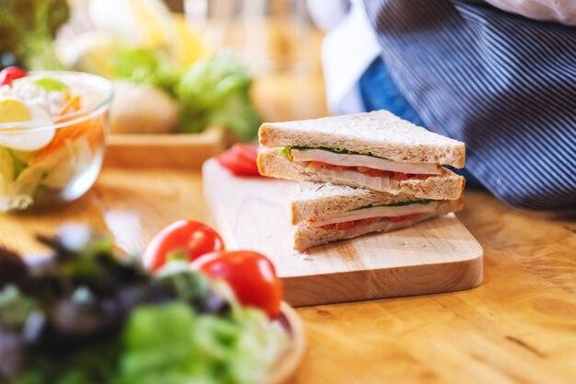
The longest measurement of the toasted bread slice at x=367, y=138 is around 135 mm.
